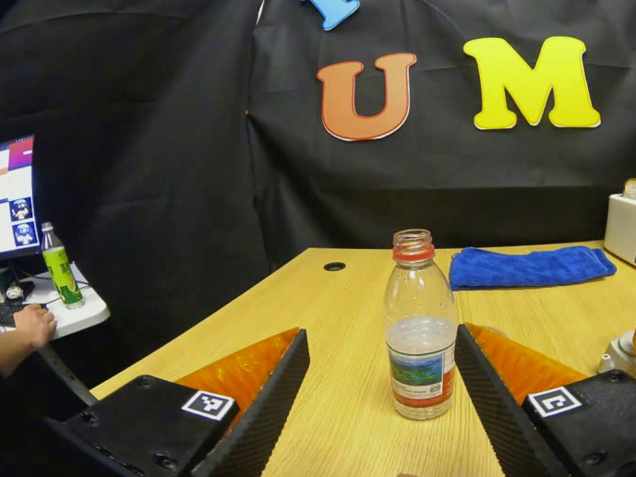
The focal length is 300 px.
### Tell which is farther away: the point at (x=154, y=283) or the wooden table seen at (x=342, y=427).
It would be the point at (x=154, y=283).

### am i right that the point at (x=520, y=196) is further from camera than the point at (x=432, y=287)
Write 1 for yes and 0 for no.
1

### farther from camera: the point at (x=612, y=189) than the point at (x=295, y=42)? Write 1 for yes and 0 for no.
0

